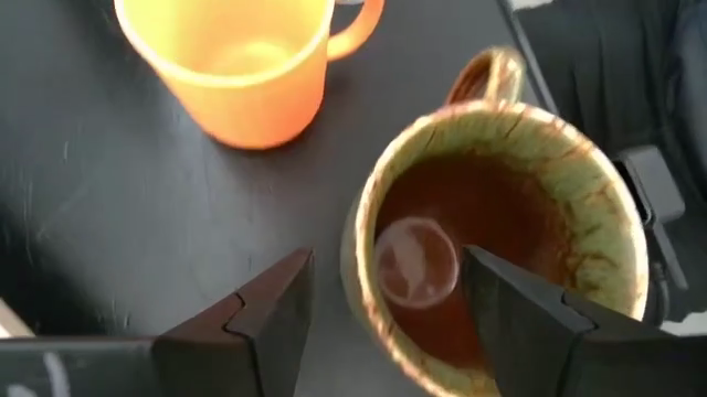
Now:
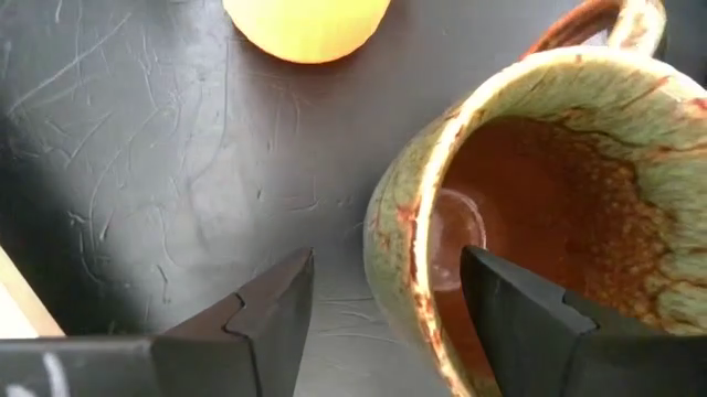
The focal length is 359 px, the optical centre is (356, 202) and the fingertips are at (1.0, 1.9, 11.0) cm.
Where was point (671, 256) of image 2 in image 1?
[576, 239]
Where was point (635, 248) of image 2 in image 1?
[556, 238]
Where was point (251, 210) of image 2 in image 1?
[244, 273]
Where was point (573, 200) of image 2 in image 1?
[507, 208]
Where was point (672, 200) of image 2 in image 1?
[565, 195]
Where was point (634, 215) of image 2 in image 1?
[548, 212]
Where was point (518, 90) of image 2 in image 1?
[419, 144]
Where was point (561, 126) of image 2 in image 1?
[473, 155]
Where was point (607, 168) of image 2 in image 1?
[518, 180]
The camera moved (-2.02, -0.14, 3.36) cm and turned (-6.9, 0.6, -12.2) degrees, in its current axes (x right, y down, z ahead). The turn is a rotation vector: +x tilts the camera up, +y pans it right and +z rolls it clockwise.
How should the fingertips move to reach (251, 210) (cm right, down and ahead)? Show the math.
Same point in image 1: (244, 273)
Lens distortion: small
Without the rotation = (244, 273) rotated by (6.9, -0.6, 12.2) degrees = (233, 204)
Parallax in x = 233 - 251 = -18 px
Pixels from centre = 233 - 356 = -123 px
Depth = (focal length × move right - pixels from centre × move ahead) / parallax = (359 × (-2.02) - (-123) × 3.36) / (-18) = (-725.18 - (-413.28)) / (-18) = -311.9 / (-18) = 17.3 cm
Right of the camera = (x - centre x) × depth / focal length = (251 - 356) × 17.3 / 359 = -5.1 cm
Down from the camera = (y - centre y) × depth / focal length = (210 - 202) × 17.3 / 359 = 0.4 cm
Offset = (right, down, depth) - fingertips = (-5.1, 0.4, 17.3) - (1.0, 1.9, 11.0) = (-6.1, -1.5, 6.3) cm
Would the fingertips close on that exact spot? no
